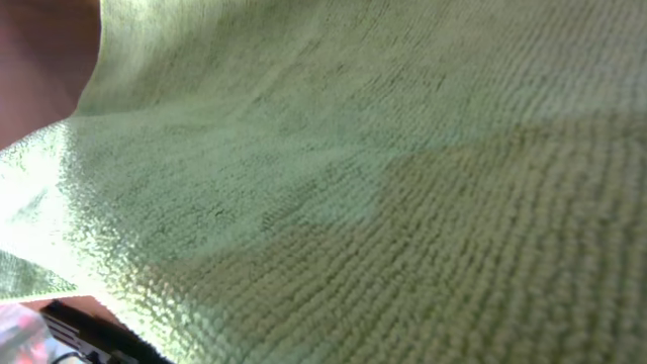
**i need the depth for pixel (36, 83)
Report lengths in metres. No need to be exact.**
0.29 metres

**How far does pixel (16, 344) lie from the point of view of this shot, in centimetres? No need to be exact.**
99 centimetres

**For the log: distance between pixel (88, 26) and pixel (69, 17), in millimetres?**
21 millimetres

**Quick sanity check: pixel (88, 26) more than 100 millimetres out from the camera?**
yes

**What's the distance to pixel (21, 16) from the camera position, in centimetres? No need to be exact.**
27 centimetres

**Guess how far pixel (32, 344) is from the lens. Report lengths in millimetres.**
1026 millimetres

